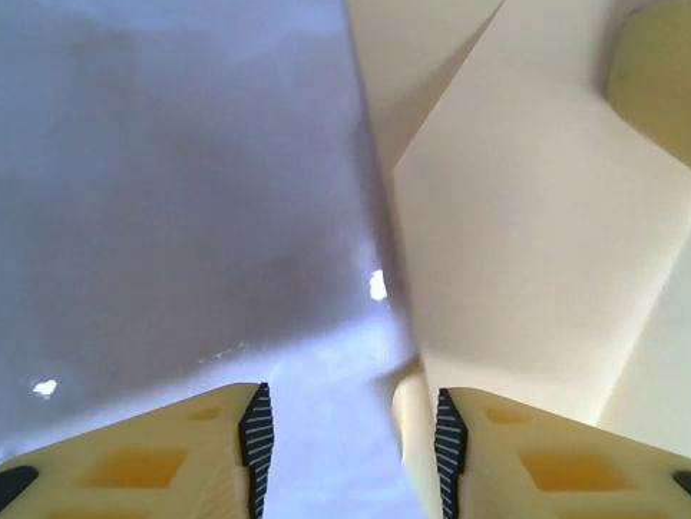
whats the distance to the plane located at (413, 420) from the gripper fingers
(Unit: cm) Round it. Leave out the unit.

4

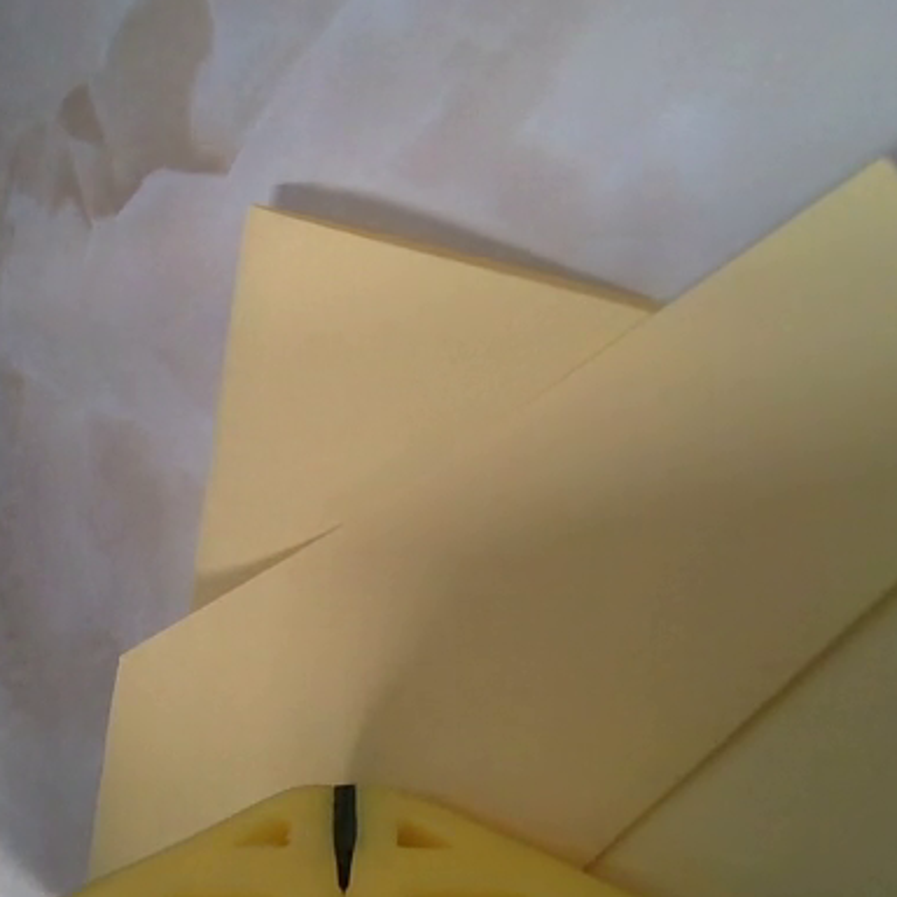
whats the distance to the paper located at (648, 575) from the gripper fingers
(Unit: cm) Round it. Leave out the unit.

4

